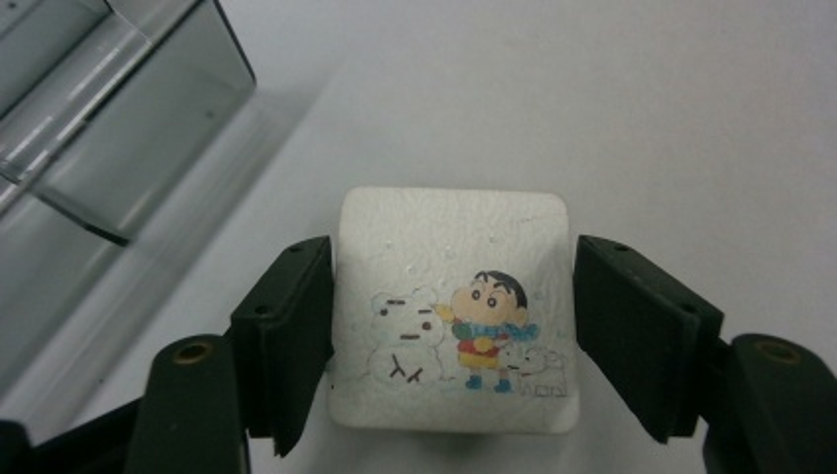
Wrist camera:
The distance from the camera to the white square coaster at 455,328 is 0.09m.
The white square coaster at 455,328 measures 0.05m across.
